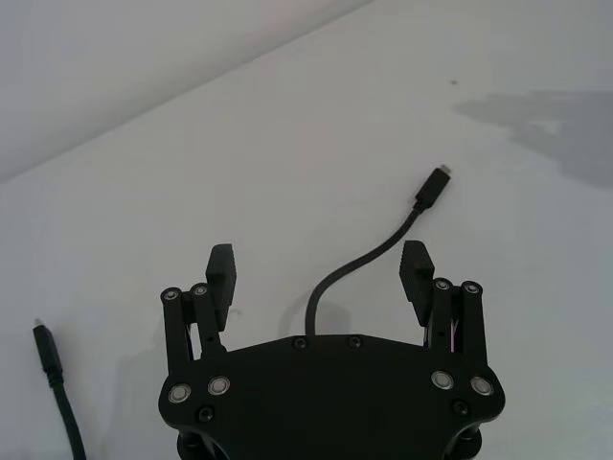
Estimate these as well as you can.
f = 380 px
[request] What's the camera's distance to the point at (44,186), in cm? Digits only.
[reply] 34.4
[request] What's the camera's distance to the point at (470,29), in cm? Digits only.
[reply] 36.1
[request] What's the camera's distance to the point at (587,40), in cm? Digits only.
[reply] 31.7
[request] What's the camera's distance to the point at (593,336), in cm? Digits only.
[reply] 18.5
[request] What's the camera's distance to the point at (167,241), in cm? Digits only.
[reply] 27.4
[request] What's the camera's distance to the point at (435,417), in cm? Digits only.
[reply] 8.9
